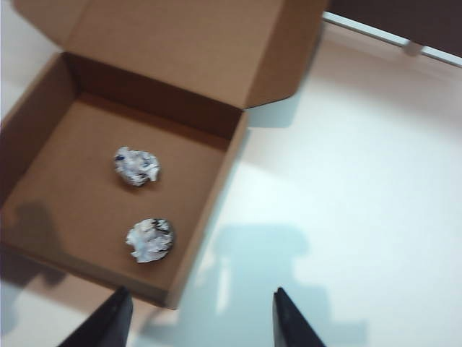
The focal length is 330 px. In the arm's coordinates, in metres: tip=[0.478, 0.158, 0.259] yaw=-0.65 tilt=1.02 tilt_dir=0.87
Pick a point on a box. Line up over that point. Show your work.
Box: at (159, 77)
Where the gripper would land: (205, 327)
Error right in the picture ≈ -0.057 m
Error up in the picture ≈ 0.217 m
Picture right, in the arm's axes = (cos(yaw), sin(yaw)) = (cos(-0.65), sin(-0.65)) = (0.796, -0.605)
Picture up, in the arm's axes = (-sin(yaw), cos(yaw)) = (0.605, 0.796)
Move = error right · picture right + error up · picture up = -0.057 · (0.796, -0.605) + 0.217 · (0.605, 0.796) = (0.086, 0.207) m
New position = tip + move = (0.478, 0.158) + (0.086, 0.207) = (0.564, 0.365) m
Distance to move = √(0.086² + 0.207²) = 0.224 m
Lined up before moving (within 0.02 m)? 0.224 ≥ 0.02, so no
